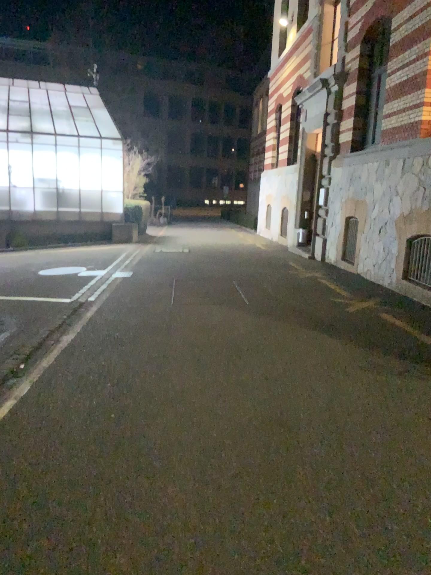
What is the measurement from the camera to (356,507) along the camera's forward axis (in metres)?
2.38

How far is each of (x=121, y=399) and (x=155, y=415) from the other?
1.27 ft

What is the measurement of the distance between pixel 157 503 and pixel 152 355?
231 centimetres

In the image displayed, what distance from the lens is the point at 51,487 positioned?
2.50 meters

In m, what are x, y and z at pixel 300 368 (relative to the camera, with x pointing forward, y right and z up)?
(4.33, 0.78, -0.79)

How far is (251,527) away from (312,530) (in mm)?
278

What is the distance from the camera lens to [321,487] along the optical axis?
8.33ft

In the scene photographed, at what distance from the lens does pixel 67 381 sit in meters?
3.97

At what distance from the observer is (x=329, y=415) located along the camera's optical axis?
3.40m

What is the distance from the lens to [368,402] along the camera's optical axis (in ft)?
12.0

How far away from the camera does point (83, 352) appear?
4.68 metres

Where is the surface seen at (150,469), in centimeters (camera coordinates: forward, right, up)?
(268, -36, -105)

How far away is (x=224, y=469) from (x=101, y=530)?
77cm

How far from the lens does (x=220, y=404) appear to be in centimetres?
357

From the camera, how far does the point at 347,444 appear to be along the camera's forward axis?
2992 mm

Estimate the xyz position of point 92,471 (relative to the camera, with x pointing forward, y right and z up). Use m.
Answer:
(2.65, -0.68, -1.05)
